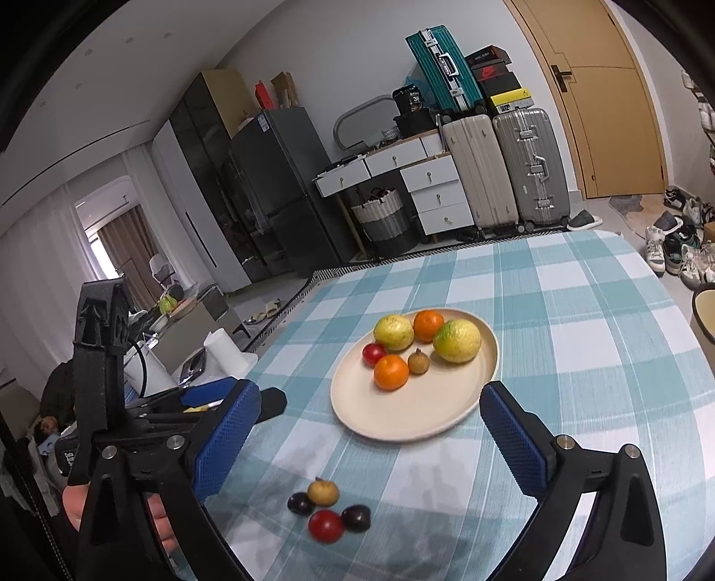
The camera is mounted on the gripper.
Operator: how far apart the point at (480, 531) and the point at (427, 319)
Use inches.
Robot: 9.7
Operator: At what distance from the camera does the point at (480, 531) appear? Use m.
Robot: 0.142
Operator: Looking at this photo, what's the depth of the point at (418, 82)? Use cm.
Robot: 129.2
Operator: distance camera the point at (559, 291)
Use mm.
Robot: 318
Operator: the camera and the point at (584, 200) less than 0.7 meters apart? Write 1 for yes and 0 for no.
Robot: 0
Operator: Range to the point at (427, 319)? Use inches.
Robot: 13.2
